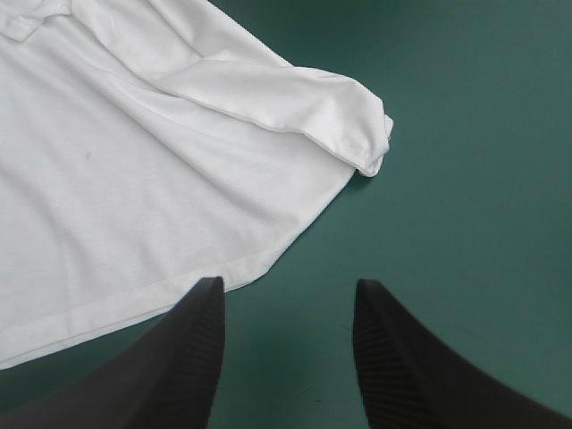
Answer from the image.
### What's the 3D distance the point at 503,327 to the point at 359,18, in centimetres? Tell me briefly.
distance from the point at 503,327 to the point at 359,18 is roughly 30.5 cm

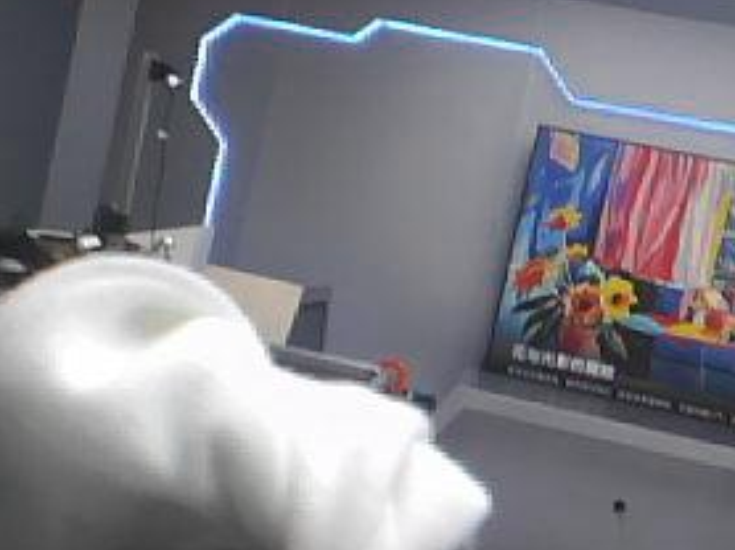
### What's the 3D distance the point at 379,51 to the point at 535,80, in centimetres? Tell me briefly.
distance from the point at 379,51 to the point at 535,80 is roughly 48.5 cm

